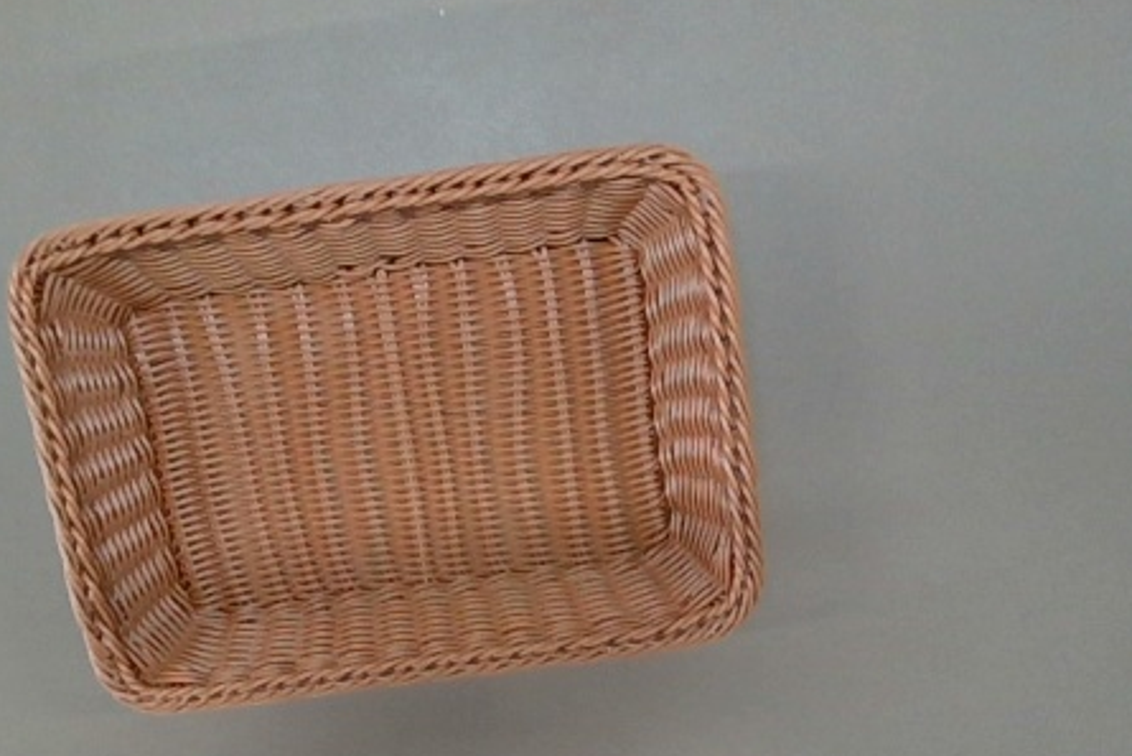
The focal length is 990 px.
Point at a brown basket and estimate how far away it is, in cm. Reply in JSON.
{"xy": [393, 431], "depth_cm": 53.2}
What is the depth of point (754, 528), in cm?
47.9
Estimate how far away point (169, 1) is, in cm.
49.2
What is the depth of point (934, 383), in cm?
53.2
